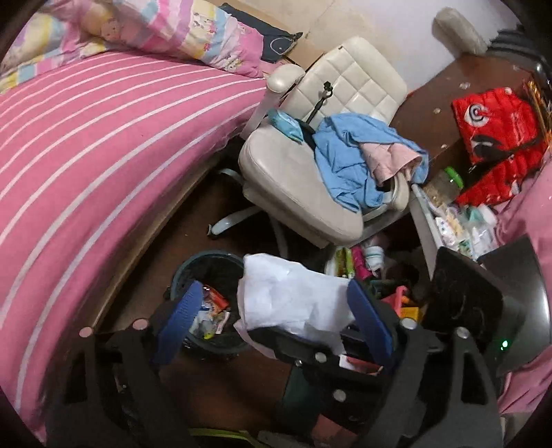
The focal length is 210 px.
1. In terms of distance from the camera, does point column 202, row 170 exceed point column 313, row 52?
No
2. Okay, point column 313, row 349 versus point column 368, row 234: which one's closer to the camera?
Point column 313, row 349
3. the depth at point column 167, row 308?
~8.6cm
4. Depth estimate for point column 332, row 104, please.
~85.4cm
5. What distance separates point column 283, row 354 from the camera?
~10.6cm
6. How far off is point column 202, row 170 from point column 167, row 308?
~69.2cm
